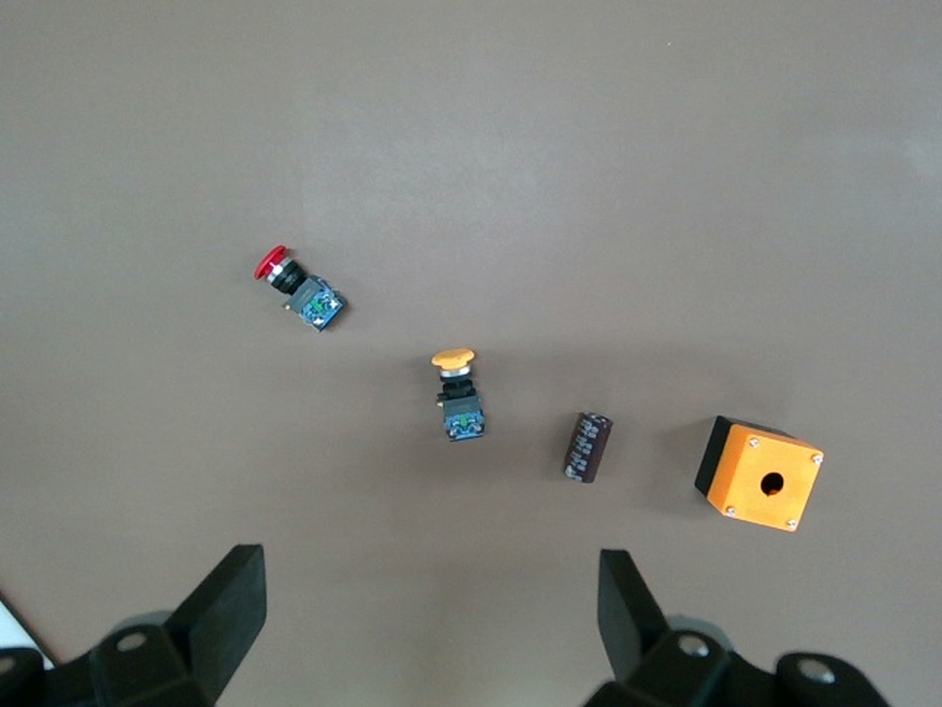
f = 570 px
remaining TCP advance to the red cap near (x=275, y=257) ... 34.4 cm
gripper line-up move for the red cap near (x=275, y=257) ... 15.8 cm to the left; 10.6 cm up
